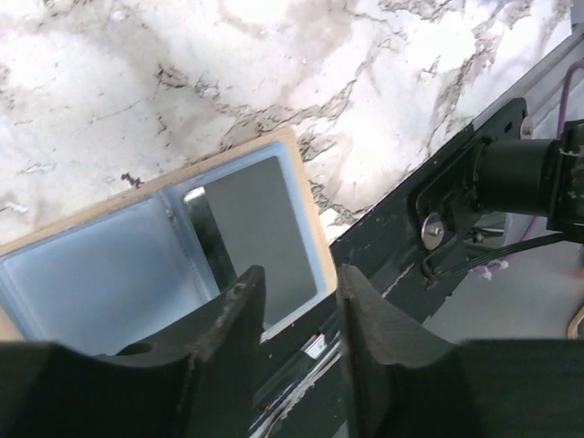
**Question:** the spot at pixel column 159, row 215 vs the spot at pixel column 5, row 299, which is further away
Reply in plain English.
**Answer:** The spot at pixel column 159, row 215 is deeper.

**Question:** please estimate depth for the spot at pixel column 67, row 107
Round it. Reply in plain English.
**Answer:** That's 6 inches.

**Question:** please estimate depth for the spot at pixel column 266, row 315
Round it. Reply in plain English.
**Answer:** 8 inches or so.

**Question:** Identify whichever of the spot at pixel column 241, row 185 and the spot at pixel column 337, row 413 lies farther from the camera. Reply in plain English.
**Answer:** The more distant is the spot at pixel column 337, row 413.

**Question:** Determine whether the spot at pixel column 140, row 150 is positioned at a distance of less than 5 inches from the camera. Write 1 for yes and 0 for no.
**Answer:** 0

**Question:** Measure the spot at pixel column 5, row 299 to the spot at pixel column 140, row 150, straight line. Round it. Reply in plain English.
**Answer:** ~3 inches

